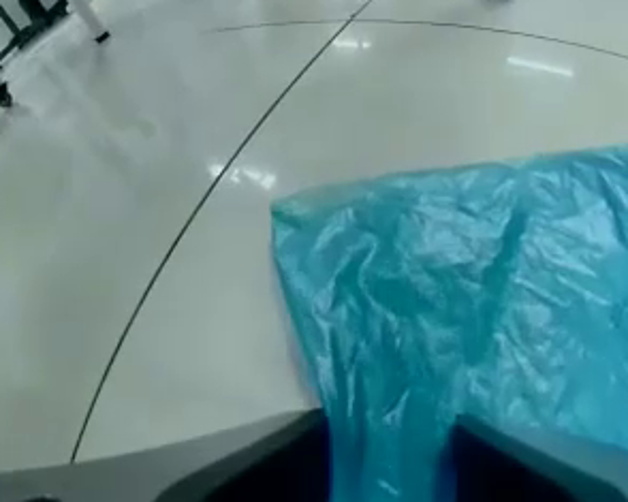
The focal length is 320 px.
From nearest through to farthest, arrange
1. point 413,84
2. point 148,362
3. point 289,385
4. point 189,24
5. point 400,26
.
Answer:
1. point 289,385
2. point 148,362
3. point 413,84
4. point 400,26
5. point 189,24

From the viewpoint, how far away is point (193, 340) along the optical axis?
0.478ft

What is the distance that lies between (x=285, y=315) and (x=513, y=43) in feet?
0.77

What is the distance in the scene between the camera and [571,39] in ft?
0.54

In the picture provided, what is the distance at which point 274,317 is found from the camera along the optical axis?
136 millimetres

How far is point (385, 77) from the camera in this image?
190mm

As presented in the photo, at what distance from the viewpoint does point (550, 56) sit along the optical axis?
0.16 meters

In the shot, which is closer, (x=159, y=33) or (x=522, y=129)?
(x=522, y=129)

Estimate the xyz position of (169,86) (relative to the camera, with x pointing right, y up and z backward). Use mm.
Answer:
(-142, 154, -288)

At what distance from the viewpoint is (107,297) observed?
0.583ft

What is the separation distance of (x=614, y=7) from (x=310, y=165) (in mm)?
330

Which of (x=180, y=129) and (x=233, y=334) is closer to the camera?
(x=233, y=334)

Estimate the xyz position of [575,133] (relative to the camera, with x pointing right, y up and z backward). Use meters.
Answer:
(0.132, 0.064, -0.126)

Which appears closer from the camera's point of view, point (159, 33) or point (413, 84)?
point (413, 84)

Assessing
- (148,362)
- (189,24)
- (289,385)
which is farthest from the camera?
(189,24)

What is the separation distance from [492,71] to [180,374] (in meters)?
0.24

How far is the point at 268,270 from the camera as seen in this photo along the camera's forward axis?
14.9cm

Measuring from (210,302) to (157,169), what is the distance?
12.2cm

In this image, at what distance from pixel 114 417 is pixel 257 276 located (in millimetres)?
102

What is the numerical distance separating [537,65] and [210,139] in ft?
0.73

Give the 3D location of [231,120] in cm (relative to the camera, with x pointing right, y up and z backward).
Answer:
(-5.9, 8.9, -21.7)

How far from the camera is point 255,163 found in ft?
0.61

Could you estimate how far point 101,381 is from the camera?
0.509 feet
